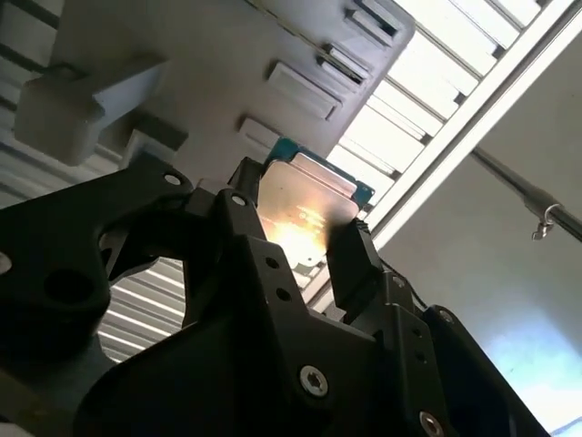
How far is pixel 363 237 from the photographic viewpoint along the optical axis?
5.43 inches

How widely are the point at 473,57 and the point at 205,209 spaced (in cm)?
26.5

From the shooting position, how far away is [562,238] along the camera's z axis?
1.37 meters

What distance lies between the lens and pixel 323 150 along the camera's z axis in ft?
0.99

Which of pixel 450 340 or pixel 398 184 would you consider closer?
pixel 450 340

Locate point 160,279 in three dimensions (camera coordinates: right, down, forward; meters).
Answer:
(-0.138, 0.065, 0.381)

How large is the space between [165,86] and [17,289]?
0.25 metres

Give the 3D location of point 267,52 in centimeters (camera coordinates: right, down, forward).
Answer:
(-1.7, -12.1, 26.3)

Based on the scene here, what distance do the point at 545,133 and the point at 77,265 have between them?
1443mm

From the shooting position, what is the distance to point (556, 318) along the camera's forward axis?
1.60m

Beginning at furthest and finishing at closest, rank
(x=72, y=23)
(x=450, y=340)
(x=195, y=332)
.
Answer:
(x=72, y=23)
(x=450, y=340)
(x=195, y=332)

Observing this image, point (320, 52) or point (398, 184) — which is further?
point (398, 184)

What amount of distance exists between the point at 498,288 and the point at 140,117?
1.61m

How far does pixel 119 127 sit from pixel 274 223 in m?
0.21

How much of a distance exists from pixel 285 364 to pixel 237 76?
9.89 inches

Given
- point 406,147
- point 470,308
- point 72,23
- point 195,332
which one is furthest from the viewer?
point 470,308

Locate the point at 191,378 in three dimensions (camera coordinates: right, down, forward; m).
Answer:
(-0.017, 0.028, 0.062)

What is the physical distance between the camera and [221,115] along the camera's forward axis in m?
0.29

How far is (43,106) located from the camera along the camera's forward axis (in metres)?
0.14

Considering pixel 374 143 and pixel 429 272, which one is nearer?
pixel 374 143

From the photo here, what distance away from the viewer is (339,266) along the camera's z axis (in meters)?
0.14

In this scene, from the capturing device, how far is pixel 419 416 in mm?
65

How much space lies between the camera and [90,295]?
0.205 ft
